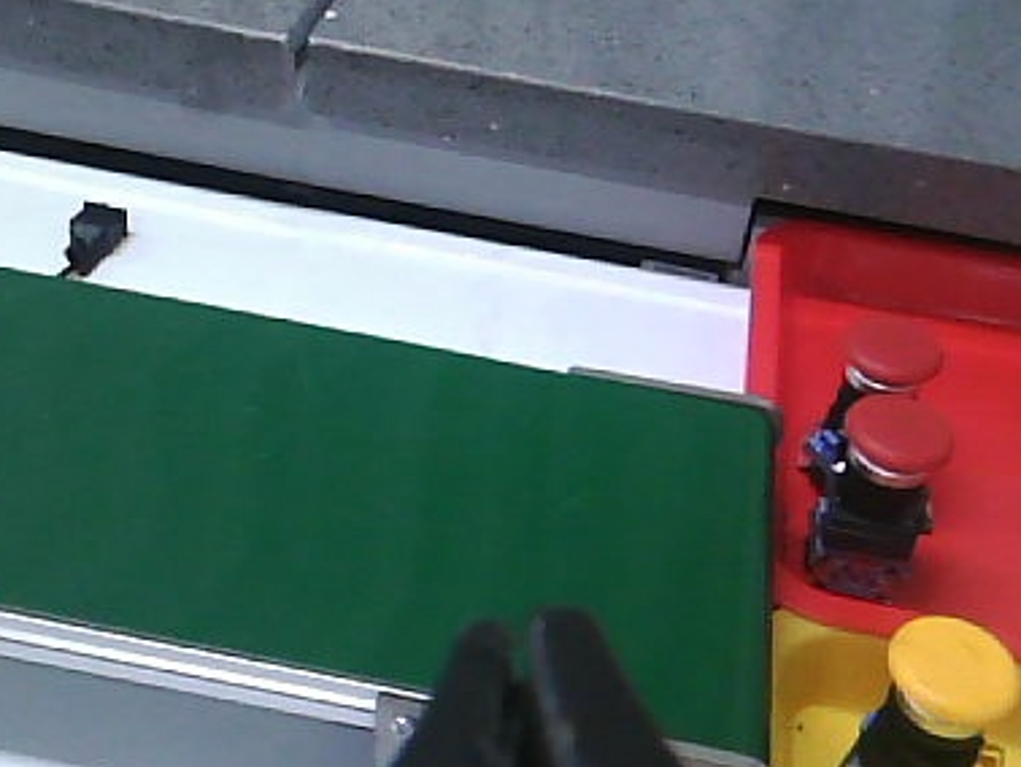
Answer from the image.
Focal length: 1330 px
| gripper opening for the red button seen at [892, 349] | 3.5 centimeters |
| the red button seen at [892, 349] camera range | 49.9 centimeters |
